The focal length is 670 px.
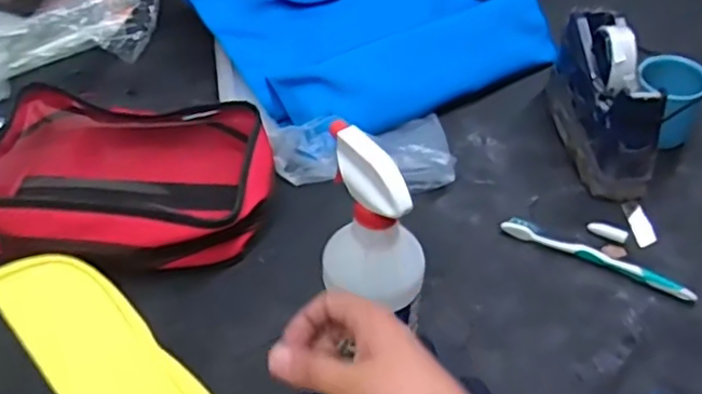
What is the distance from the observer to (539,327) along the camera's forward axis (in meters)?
0.577

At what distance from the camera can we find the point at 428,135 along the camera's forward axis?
0.742m

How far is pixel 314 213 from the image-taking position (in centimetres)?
67.1

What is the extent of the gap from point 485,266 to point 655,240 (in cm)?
17.3

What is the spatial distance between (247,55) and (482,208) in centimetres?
34.2

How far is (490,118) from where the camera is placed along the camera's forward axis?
779mm

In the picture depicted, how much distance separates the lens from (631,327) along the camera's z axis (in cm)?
57.7

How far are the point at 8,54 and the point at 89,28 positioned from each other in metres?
0.099

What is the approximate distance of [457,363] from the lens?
556mm

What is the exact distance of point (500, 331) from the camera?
572 millimetres

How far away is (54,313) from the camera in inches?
15.12

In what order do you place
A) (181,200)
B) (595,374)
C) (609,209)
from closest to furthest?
(595,374) < (181,200) < (609,209)

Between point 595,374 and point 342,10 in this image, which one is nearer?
point 595,374

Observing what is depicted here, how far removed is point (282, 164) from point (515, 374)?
316 mm

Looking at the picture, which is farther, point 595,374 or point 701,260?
point 701,260

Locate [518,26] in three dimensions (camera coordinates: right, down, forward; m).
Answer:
(0.214, -0.217, 0.838)

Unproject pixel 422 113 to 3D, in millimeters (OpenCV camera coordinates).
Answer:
(84, -97, 778)

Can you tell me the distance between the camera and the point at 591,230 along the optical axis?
656 mm

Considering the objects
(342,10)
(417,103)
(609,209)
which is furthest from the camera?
(342,10)

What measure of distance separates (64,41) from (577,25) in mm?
617

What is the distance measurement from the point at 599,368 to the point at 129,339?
1.213 feet

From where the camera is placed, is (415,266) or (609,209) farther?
(609,209)

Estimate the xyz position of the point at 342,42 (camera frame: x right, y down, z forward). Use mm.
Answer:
(-10, -194, 841)
